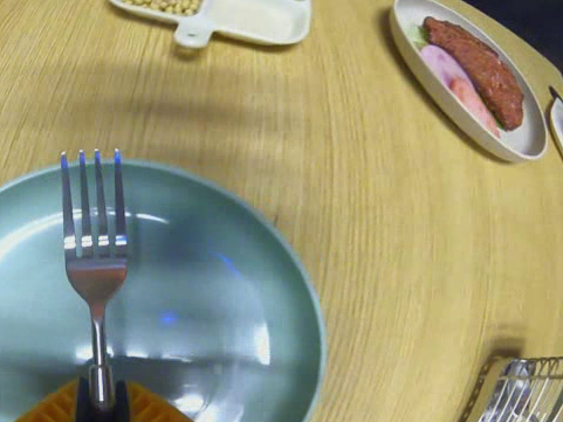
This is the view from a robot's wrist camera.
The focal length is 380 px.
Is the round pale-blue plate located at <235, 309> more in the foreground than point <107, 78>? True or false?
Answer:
true
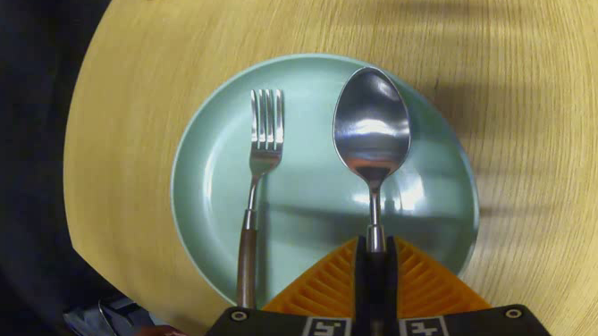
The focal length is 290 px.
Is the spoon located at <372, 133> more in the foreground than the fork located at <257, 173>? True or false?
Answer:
true
